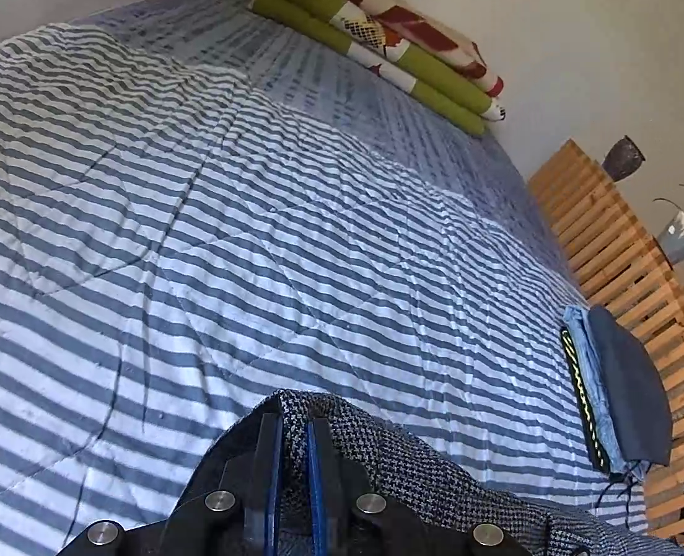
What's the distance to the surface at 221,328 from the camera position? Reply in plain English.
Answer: The distance from the camera to the surface at 221,328 is 10.9 inches.
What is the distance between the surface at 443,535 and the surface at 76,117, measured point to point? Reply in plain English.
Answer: The 3D distance between the surface at 443,535 and the surface at 76,117 comes to 18.6 inches.
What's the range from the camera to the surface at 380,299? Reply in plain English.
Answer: From the viewpoint of this photo, the surface at 380,299 is 15.7 inches away.
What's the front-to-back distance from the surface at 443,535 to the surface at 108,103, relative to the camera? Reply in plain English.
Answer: From the camera, the surface at 108,103 is more distant than the surface at 443,535 by 11.8 inches.
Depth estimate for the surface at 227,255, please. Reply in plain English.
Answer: The surface at 227,255 sits 12.8 inches from the camera.
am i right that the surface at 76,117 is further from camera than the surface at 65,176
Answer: Yes.
